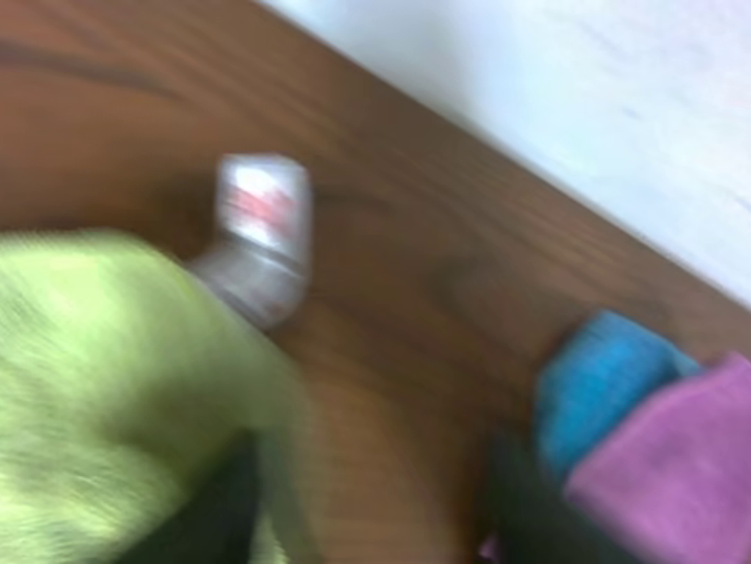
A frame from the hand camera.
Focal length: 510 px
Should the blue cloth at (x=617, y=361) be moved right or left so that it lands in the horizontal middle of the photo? Left.
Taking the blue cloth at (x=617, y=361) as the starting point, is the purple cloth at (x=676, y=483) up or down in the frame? Down.
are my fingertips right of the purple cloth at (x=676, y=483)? No.
